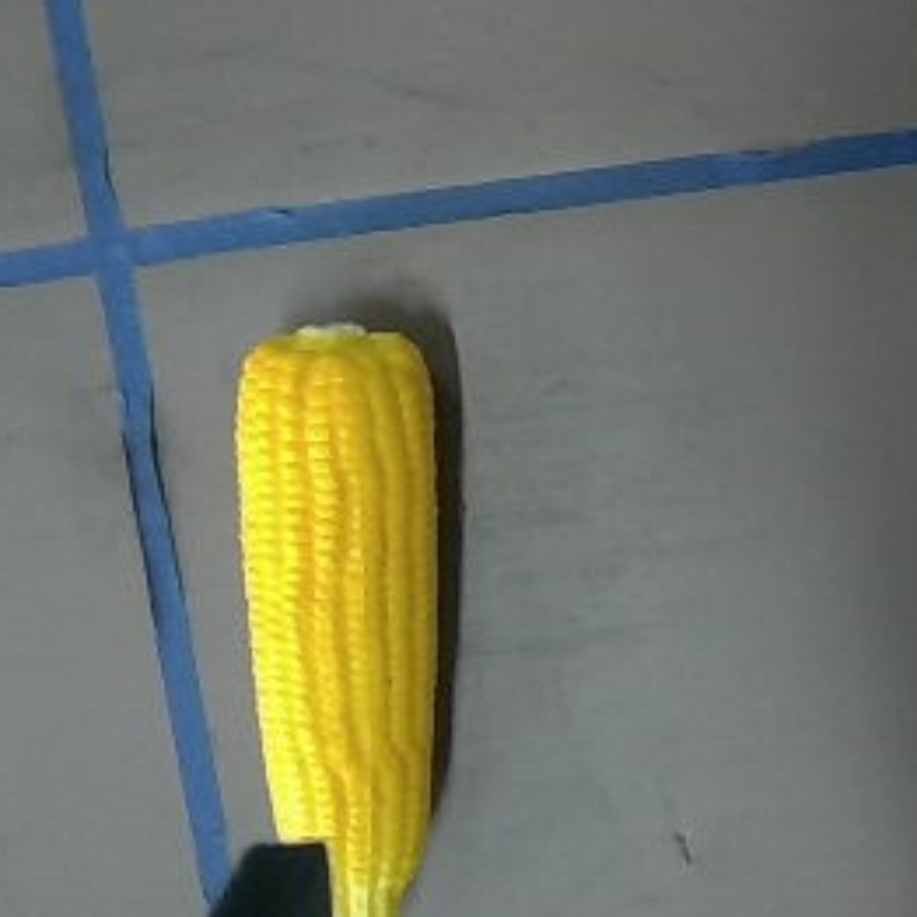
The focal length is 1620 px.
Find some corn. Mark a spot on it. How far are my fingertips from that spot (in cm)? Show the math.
Where the fingertips would meet: pixel (813, 874), depth ≈ 16.0 cm
Corn: pixel (334, 400), depth ≈ 41.6 cm
Ahead = object depth - fingertip depth = 41.6 - 16.0 = 25.6 cm
Right of the fingertips ≈ -10.4 cm
Down from the fingertips ≈ -2.9 cm
Total distance = sqrt(ahead^2 + right^2 + down^2) = sqrt(25.6^2 + (-10.4)^2 + (-2.9)^2) = 27.8 cm
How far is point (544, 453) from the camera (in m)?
0.462
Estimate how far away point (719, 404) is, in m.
0.458
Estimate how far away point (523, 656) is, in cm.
46.9
